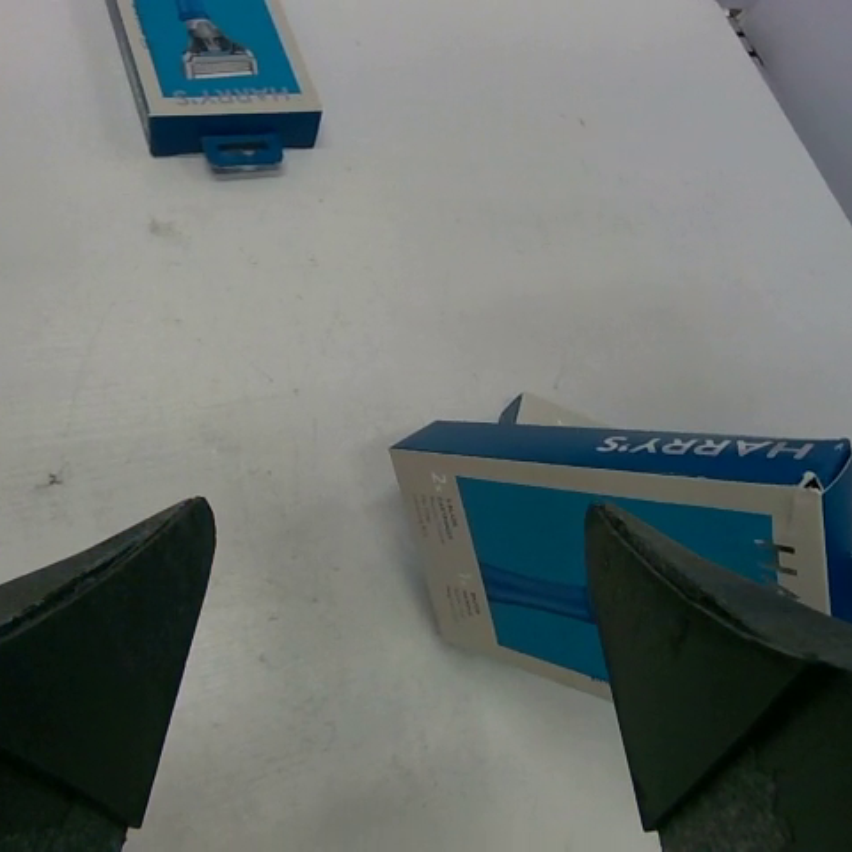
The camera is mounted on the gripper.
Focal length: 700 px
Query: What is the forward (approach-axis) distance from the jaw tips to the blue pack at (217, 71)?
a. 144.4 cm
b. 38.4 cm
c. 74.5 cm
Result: b
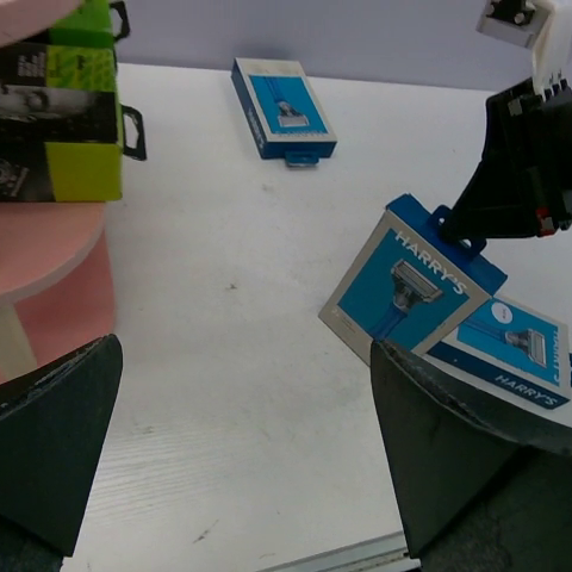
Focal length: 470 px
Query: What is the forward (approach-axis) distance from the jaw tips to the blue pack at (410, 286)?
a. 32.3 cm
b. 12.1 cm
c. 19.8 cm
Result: c
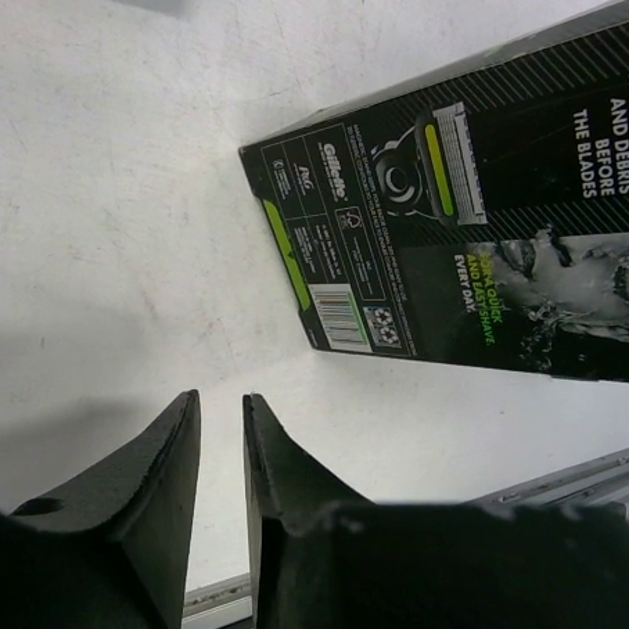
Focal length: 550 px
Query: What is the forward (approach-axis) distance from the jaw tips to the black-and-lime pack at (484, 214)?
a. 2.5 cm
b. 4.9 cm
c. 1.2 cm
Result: b
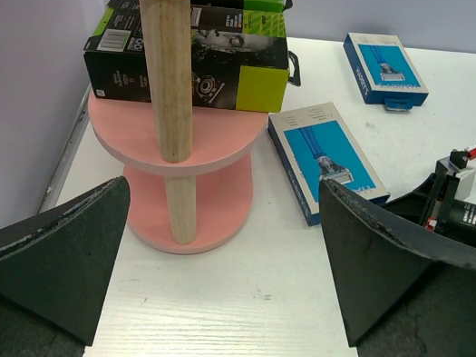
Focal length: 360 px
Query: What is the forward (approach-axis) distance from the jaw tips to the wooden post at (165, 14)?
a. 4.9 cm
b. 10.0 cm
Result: b
